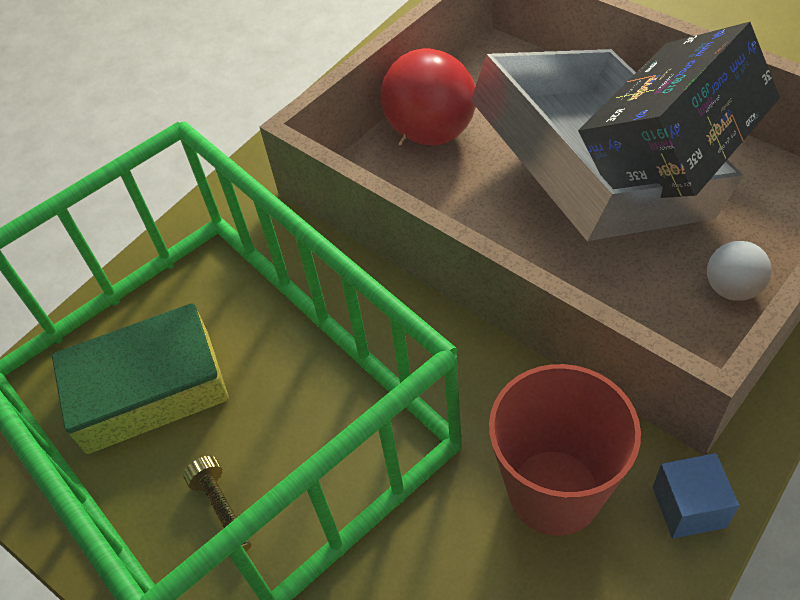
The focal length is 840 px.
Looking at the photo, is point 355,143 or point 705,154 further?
point 355,143

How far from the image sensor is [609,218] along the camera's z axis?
57.9 cm

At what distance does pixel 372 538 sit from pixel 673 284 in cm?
29.0

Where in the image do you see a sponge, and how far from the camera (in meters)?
[137, 378], 0.572 meters

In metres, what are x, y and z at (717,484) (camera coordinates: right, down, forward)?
(0.187, 0.109, 0.495)

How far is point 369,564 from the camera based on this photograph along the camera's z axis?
51.9 centimetres

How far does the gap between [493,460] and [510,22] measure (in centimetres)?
45.5

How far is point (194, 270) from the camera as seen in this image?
67.6 cm

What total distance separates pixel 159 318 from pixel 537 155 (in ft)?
0.985

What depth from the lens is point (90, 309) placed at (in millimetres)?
644

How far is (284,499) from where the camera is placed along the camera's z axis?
425 mm

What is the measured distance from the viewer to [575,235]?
660 mm

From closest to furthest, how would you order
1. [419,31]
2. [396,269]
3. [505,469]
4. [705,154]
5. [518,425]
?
[505,469] < [518,425] < [705,154] < [396,269] < [419,31]

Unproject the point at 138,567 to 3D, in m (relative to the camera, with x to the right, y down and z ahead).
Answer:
(-0.162, 0.165, 0.518)

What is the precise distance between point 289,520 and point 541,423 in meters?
0.173

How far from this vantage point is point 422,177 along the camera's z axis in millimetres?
713

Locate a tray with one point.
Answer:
[558, 161]

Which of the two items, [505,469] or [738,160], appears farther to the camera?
[738,160]

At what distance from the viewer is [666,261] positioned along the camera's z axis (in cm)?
63.7
